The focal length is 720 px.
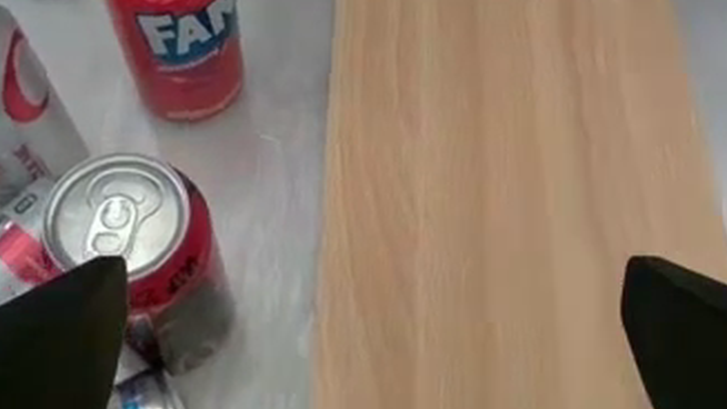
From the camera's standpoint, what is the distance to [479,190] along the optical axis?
0.367 metres

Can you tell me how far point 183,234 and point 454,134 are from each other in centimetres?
17.0

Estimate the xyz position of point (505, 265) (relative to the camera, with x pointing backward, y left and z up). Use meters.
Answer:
(-0.352, -0.066, -0.029)

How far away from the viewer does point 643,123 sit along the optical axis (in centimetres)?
39.0

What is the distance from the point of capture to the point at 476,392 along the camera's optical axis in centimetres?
32.5

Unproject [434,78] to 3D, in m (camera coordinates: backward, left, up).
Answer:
(-0.393, -0.038, 0.069)

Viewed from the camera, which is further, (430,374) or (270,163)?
(270,163)

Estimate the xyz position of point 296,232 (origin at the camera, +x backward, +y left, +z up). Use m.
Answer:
(-0.401, 0.038, -0.015)

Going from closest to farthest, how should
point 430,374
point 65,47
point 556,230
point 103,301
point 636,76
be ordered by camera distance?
1. point 103,301
2. point 430,374
3. point 556,230
4. point 636,76
5. point 65,47

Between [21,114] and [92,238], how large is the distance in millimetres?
100

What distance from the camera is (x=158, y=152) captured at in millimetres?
414

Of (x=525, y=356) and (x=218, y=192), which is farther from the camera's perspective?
(x=218, y=192)

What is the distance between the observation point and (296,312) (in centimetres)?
38.1

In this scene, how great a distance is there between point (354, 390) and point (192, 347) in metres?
0.076

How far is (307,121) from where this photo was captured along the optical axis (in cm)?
43.2

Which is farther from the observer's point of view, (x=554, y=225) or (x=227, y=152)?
(x=227, y=152)

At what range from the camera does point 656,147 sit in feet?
1.260

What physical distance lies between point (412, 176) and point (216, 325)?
0.121m

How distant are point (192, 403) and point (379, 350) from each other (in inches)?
3.96

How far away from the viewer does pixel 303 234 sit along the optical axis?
40.0cm

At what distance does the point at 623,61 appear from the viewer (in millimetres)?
406

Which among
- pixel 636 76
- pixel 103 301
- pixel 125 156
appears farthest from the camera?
pixel 636 76

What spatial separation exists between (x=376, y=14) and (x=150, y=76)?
133 mm
